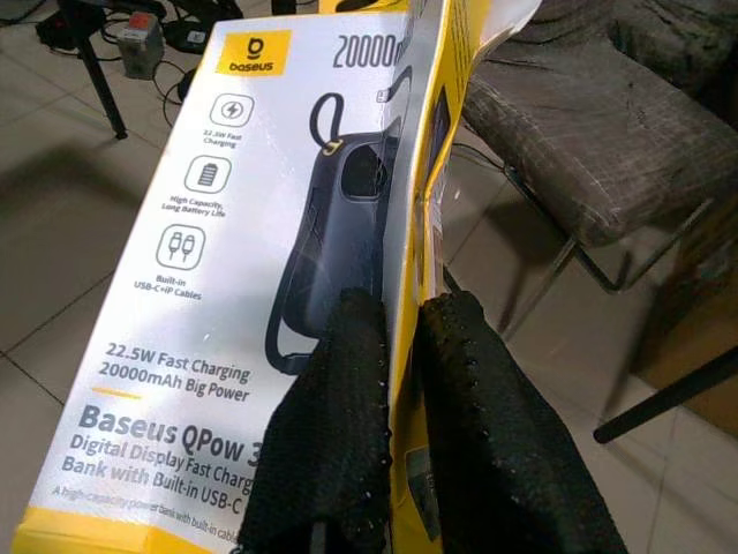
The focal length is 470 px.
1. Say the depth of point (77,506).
0.099 metres
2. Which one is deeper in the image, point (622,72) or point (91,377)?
point (622,72)
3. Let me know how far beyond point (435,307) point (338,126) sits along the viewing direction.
0.046 metres
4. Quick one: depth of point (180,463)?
0.101 metres
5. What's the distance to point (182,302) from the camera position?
0.115 metres
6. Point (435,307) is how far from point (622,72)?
0.974 metres
